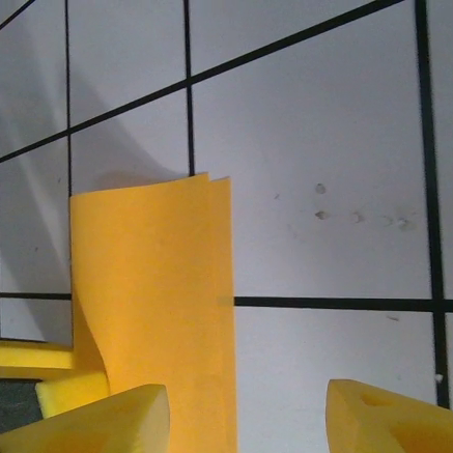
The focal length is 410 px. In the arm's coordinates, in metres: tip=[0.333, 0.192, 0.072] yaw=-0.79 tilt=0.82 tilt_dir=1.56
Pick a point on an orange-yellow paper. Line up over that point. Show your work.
Orange-yellow paper: pixel (151, 246)
Going straight down, the gripper lands at: (350, 361)
Offset right in the image: about -0.098 m
Offset up in the image: about 0.048 m
Image right, in the arm's axes = (cos(yaw), sin(yaw)) = (cos(-0.79), sin(-0.79)) = (0.704, -0.710)
Image up, in the arm's axes = (-sin(yaw), cos(yaw)) = (0.710, 0.704)
Move = offset right * image right + offset up * image up = -0.098 * (0.704, -0.710) + 0.048 * (0.710, 0.704) = (-0.035, 0.103) m
Target = tip + move = (0.333, 0.192) + (-0.035, 0.103) = (0.298, 0.295) m
Length of the move = sqrt((-0.035)^2 + 0.103^2) = 0.109 m
Already lined up (within 0.02 m)? 0.109 >= 0.02, so no
